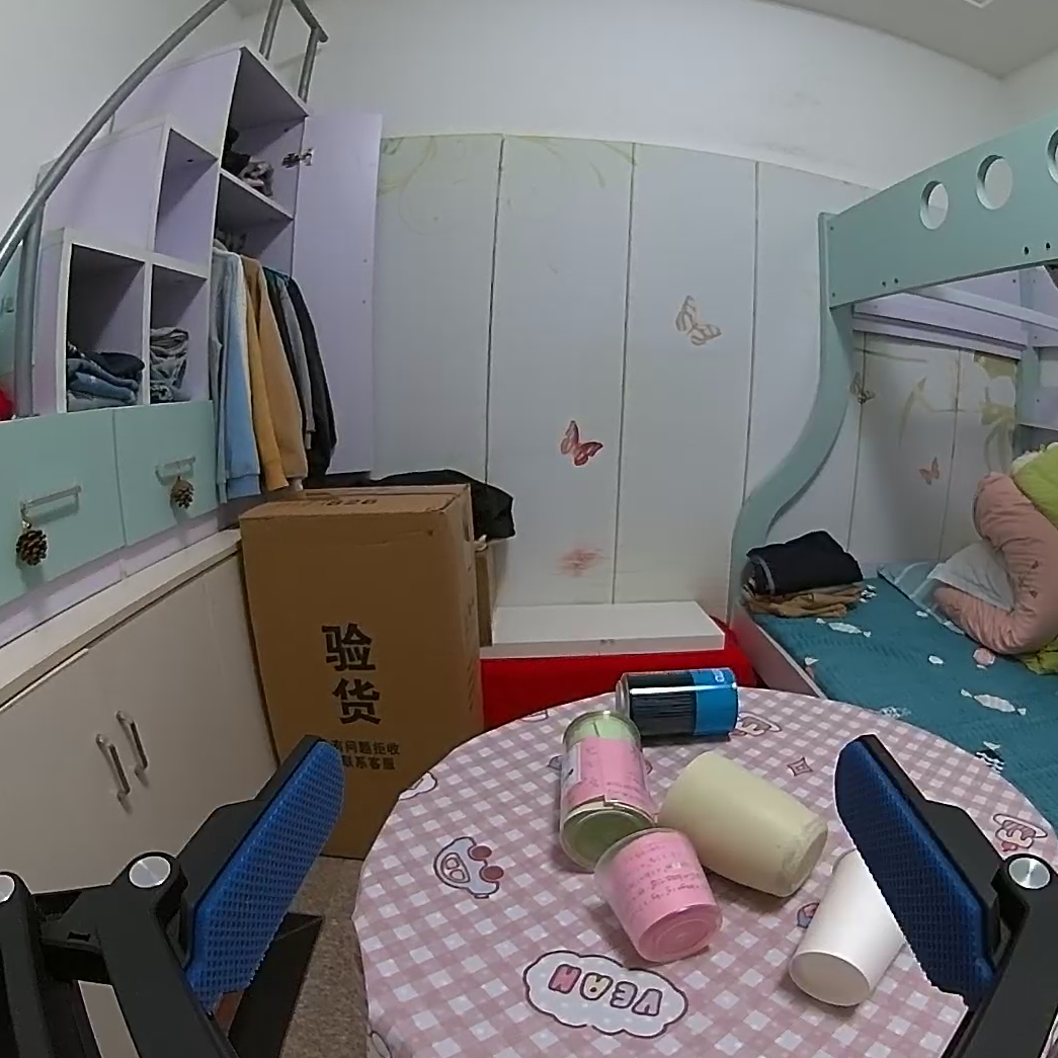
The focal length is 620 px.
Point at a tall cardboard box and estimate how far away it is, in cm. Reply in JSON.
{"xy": [360, 582], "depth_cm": 111.2}
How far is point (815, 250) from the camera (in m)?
1.707
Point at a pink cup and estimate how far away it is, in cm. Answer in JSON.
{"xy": [652, 879], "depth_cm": 33.5}
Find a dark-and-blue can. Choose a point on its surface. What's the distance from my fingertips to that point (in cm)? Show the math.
Where the fingertips would meet: pixel (589, 727), depth ≈ 13.1 cm
Dark-and-blue can: pixel (669, 706), depth ≈ 56.7 cm
Forward = object depth − fingertip depth = 56.7 − 13.1 = 43.6 cm
Right of the fingertips ≈ 7.4 cm
Down from the fingertips ≈ 9.7 cm
Distance = √(forward² + right² + down²) = √(43.6² + 7.4² + 9.7²) = 45.3 cm
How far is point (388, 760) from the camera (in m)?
1.222
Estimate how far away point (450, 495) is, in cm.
123.8
